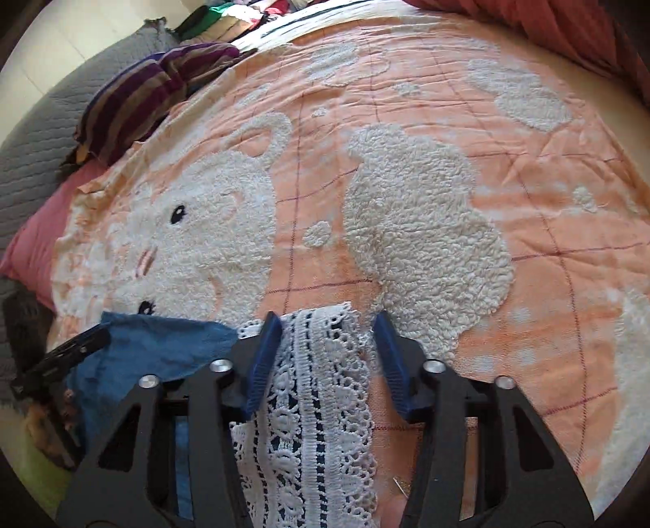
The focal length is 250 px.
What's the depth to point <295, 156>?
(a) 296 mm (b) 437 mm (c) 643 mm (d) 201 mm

d

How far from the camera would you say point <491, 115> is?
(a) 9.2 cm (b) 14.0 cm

b

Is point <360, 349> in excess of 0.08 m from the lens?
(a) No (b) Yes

b

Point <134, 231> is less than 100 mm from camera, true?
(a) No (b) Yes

a

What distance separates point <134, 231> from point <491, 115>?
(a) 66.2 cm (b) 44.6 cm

b

